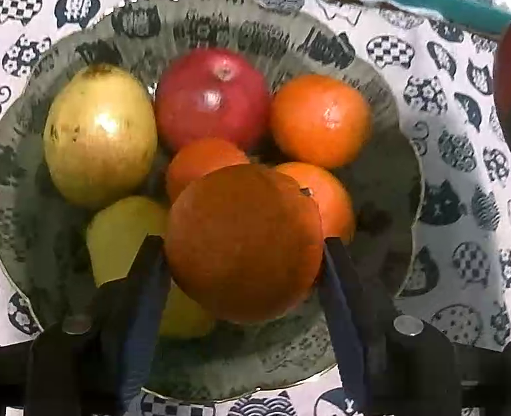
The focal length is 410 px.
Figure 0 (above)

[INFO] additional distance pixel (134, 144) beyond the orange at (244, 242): 104 millimetres
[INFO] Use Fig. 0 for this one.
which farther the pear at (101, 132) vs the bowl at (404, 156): The bowl
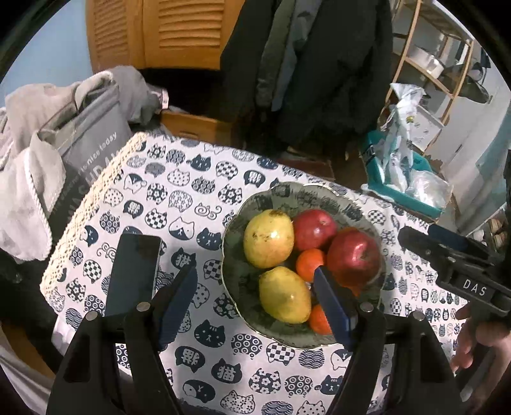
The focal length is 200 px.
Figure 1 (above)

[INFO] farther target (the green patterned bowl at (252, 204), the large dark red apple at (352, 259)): The green patterned bowl
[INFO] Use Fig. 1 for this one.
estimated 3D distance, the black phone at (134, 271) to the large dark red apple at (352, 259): 284 millimetres
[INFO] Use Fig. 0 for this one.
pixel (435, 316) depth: 237 millimetres
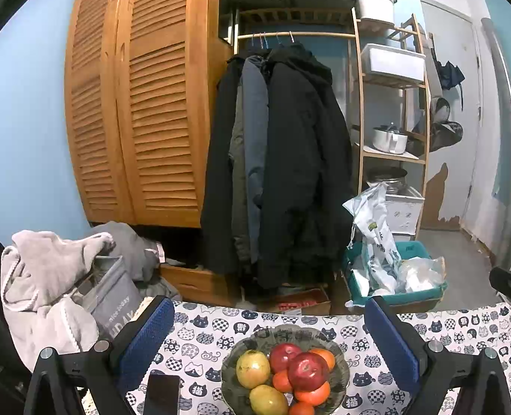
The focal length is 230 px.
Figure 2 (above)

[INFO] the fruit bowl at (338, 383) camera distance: 321 millimetres
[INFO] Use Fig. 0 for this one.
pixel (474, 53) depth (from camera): 325 millimetres
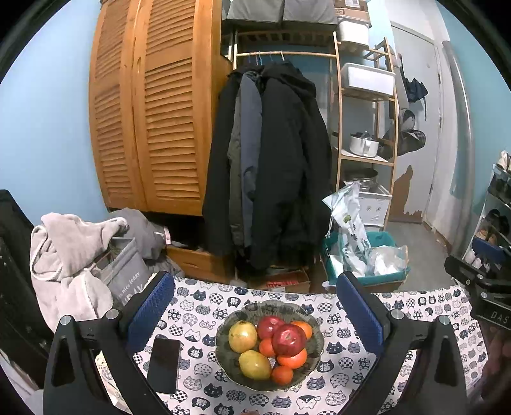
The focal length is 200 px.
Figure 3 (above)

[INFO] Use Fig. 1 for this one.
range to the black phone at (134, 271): 237 millimetres
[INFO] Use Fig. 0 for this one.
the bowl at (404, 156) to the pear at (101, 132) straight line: 173 millimetres
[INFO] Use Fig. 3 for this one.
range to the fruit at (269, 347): 345 millimetres
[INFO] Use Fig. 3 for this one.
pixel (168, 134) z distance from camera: 689 millimetres
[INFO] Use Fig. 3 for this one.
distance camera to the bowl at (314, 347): 366 millimetres
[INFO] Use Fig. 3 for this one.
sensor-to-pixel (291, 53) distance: 650 millimetres
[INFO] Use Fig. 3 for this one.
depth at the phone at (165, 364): 325 millimetres
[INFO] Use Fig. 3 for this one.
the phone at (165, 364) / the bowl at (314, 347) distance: 354 millimetres
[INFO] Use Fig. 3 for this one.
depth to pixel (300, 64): 834 millimetres
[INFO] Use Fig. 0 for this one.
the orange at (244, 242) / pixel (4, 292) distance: 193 millimetres
